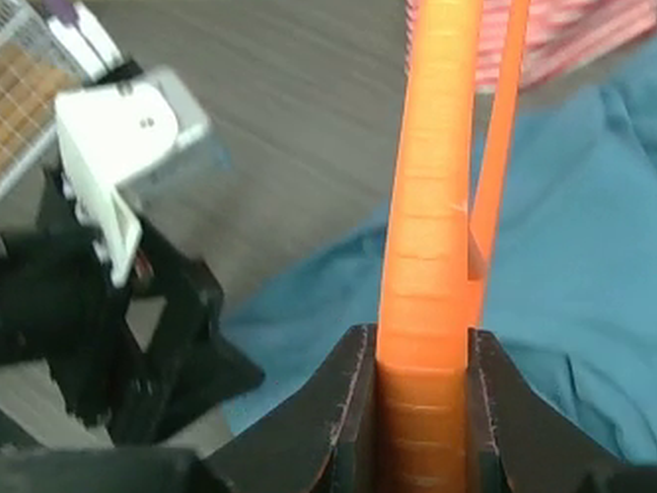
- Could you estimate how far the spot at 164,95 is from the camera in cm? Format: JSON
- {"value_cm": 28.9}
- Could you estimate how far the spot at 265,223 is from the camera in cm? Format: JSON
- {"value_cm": 49.0}
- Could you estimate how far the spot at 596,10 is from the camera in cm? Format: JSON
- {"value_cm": 46.7}
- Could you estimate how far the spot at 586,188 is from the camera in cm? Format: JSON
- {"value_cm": 38.5}
